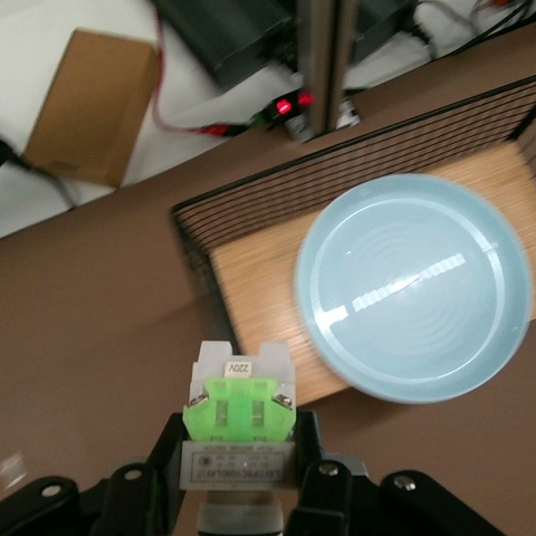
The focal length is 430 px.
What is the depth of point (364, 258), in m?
0.367
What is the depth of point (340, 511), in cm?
9.3
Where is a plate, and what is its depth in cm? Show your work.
Position in the image: (414, 284)
Edge pixels: (363, 185), (466, 391)
Size in the image = √((466 − 363)² + (391 − 185)²) = 230 px
True size ≈ 18.3 cm
Depth = focal length × true size / size in the image = 430 × 18.3 / 230 = 34.2 cm
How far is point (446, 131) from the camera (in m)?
0.332
